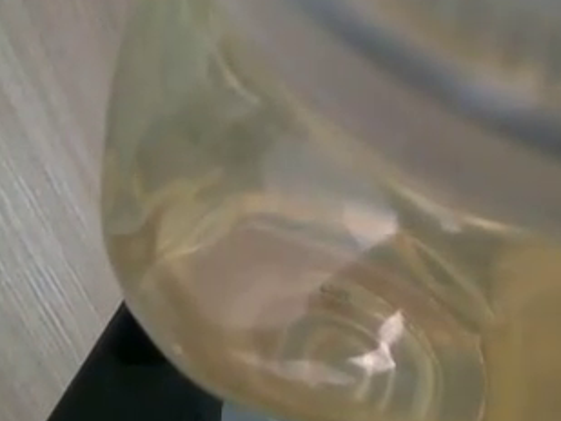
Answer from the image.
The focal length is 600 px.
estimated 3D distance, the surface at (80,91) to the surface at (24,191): 86 mm
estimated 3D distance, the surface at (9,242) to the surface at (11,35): 144 mm
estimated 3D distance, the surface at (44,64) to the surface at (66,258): 139 mm
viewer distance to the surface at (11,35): 428 mm
